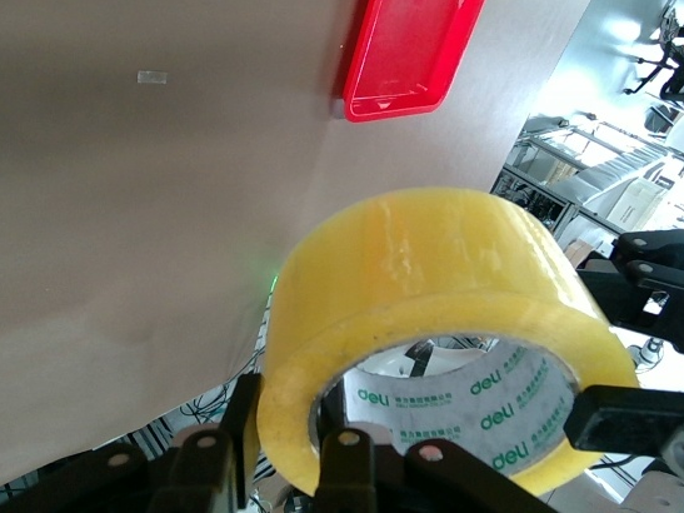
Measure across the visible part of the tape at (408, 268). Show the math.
Real span ≈ 9.2 cm
Edge pixels: (268, 340), (618, 340)
Span in pixels = 618 - 268 = 350 px
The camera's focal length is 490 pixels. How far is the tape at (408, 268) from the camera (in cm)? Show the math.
Depth = focal length · real span / span in pixels = 490 · 9.2 / 350 = 12.9 cm
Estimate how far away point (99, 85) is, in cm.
46.3
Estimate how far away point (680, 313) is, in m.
0.22
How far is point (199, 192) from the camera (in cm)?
63.1
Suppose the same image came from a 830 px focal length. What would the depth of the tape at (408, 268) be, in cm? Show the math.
Depth = focal length · real span / span in pixels = 830 · 9.2 / 350 = 21.8 cm
